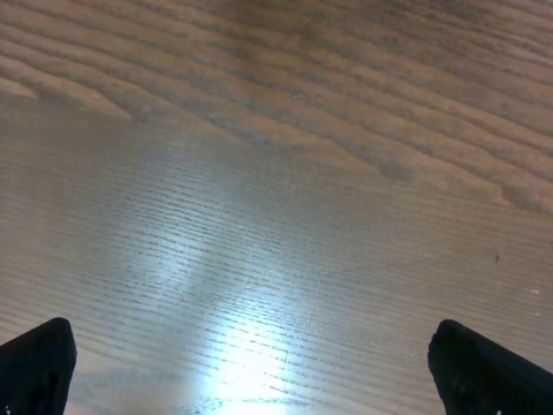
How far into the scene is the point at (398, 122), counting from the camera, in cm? 23.5 cm
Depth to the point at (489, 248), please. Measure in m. 0.259 m
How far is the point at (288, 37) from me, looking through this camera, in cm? 22.0 cm
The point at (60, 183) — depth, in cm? 23.8 cm
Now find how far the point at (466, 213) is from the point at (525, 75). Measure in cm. 8.8 cm
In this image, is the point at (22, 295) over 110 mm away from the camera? yes
